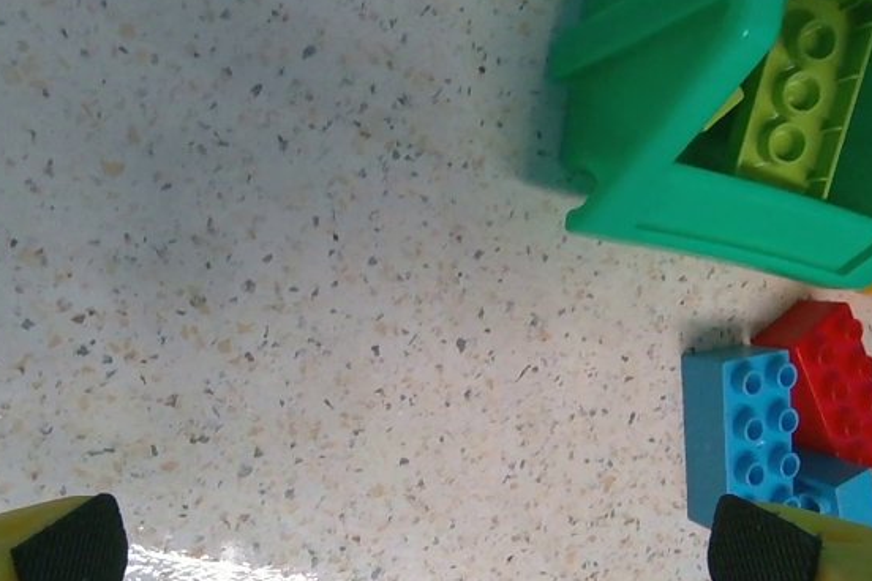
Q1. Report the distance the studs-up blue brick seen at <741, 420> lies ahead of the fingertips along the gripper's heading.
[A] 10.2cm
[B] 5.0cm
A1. [A] 10.2cm

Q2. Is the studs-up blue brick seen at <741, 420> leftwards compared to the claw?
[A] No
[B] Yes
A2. [A] No

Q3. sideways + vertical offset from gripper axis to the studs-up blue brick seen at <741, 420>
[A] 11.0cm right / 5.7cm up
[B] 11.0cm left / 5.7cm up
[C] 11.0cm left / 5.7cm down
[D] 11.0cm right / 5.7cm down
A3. [D] 11.0cm right / 5.7cm down

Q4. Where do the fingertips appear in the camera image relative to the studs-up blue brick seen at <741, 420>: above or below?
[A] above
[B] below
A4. [B] below

